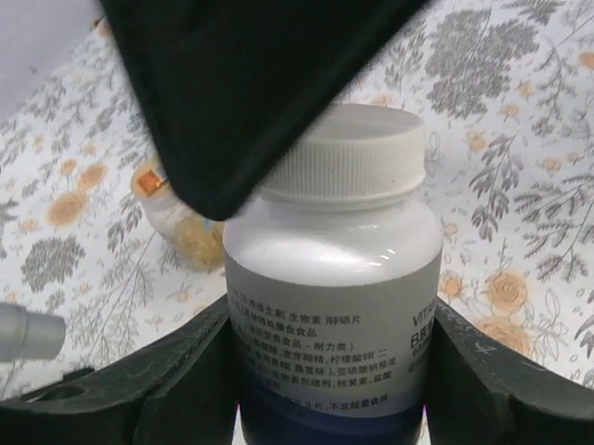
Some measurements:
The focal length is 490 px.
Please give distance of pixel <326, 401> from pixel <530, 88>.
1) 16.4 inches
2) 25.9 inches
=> 1
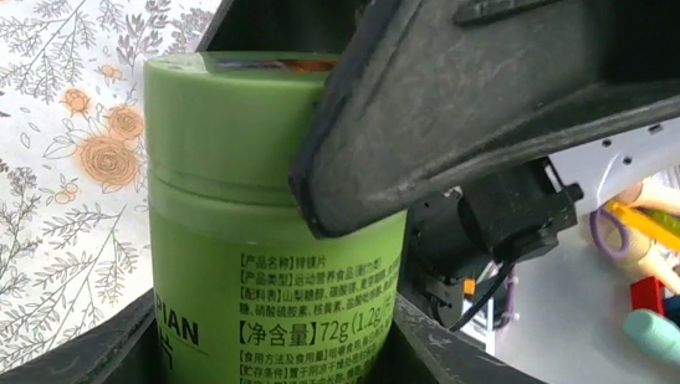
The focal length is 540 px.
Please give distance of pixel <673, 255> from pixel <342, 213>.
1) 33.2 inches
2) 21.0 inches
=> 1
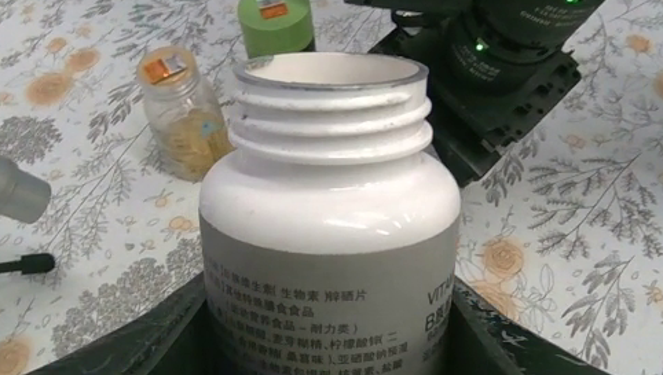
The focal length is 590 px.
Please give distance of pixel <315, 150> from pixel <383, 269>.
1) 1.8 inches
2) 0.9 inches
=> 2
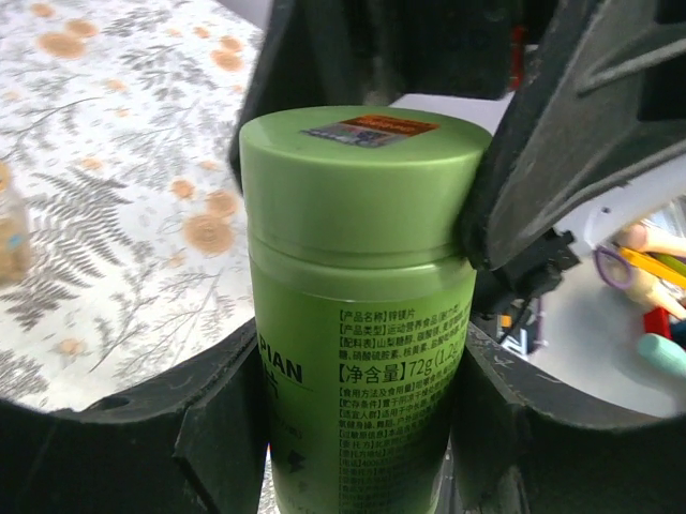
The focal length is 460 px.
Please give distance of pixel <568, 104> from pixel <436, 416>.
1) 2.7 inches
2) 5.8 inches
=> 1
